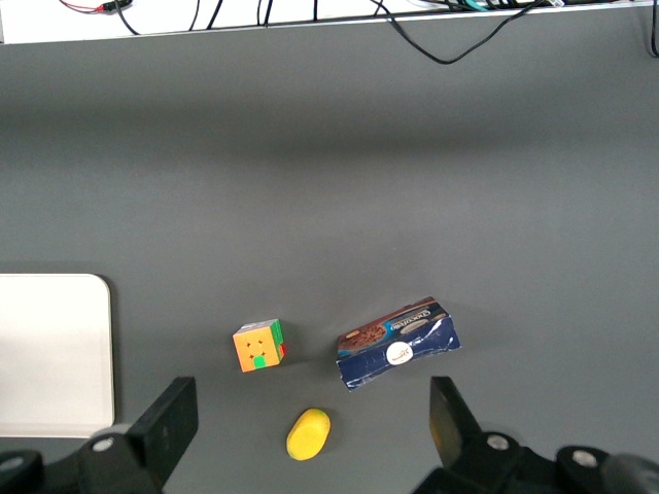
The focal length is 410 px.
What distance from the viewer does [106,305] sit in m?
0.628

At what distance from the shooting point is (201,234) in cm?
62.0

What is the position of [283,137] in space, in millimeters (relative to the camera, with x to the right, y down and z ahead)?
(-78, -160, 612)

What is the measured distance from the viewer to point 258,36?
1.989 feet

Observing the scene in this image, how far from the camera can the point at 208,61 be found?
61.1 centimetres

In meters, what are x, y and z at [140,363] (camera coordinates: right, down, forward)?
(-0.303, 0.186, 0.637)

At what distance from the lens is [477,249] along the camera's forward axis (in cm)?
61.3

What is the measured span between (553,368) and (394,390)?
241 millimetres

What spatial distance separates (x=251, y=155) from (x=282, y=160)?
4.7 centimetres

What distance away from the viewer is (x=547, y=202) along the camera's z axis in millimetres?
609

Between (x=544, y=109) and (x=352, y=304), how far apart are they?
402 mm

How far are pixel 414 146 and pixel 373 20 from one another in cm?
19.4

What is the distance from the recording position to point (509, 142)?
60.6 centimetres

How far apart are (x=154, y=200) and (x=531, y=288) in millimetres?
583

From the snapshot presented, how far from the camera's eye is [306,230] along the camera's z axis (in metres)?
0.618

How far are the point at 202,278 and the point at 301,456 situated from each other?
0.984 feet

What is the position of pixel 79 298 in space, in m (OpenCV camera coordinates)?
(-0.391, 0.084, 0.628)

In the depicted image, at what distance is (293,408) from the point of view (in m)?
0.630
